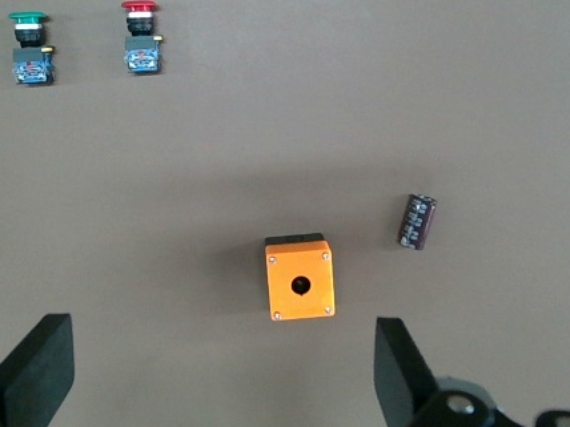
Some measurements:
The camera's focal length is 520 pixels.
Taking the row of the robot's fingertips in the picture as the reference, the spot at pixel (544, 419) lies below it.
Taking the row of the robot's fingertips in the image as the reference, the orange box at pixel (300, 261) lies above it.
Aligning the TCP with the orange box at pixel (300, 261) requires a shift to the right.
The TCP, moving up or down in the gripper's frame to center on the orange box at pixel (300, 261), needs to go 11.8 cm down.
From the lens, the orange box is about 57.1 cm away.
